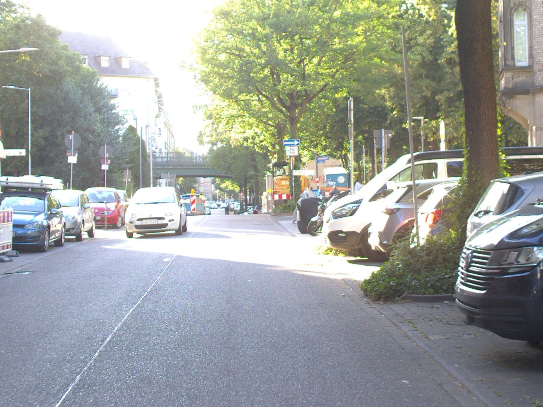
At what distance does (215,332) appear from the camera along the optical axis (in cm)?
1204

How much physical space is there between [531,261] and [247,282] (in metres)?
9.40

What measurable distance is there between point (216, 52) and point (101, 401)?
44.6 meters

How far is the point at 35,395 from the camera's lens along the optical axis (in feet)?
28.1

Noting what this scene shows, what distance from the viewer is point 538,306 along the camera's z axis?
9024 mm

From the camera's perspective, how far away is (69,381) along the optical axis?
359 inches

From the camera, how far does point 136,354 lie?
1056 cm

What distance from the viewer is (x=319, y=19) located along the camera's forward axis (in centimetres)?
5091

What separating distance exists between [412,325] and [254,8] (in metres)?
43.5

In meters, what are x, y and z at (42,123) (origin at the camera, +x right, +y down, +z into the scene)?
(-13.92, -4.85, 70.48)

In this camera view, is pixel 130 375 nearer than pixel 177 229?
Yes

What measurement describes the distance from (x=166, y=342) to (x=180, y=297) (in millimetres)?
4418

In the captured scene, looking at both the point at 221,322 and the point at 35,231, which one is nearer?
the point at 221,322

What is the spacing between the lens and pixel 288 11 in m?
52.3

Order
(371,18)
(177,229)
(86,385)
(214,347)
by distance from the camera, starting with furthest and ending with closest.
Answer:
1. (371,18)
2. (177,229)
3. (214,347)
4. (86,385)

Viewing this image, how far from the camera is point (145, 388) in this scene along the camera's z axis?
8852 millimetres

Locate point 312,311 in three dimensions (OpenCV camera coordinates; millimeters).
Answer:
(489, 1292, 13949)

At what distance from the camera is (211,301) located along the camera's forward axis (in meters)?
15.3

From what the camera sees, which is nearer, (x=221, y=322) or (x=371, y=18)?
(x=221, y=322)

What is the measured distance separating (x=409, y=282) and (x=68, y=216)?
660 inches

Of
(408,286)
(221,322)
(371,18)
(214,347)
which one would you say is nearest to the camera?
(214,347)

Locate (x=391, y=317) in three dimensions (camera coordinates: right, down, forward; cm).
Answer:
(139, 131, 1346)

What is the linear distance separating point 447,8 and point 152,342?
53.9m
